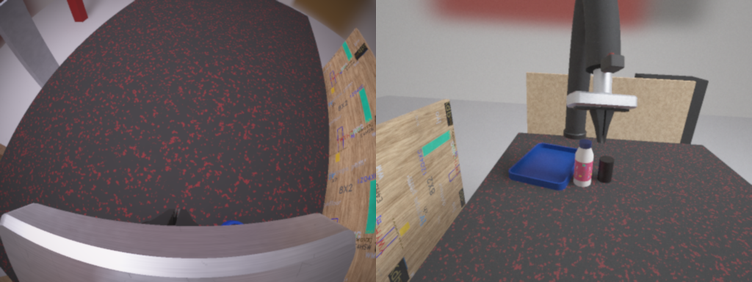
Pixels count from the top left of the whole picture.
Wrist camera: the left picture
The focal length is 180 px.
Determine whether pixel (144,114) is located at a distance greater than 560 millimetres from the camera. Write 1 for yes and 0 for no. 0
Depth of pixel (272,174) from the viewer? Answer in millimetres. 285 millimetres
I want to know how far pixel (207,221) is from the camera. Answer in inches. 9.9 inches
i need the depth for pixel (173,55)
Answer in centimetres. 37.1 centimetres
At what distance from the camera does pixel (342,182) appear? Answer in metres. 0.461 metres
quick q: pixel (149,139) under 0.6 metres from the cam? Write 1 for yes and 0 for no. 1
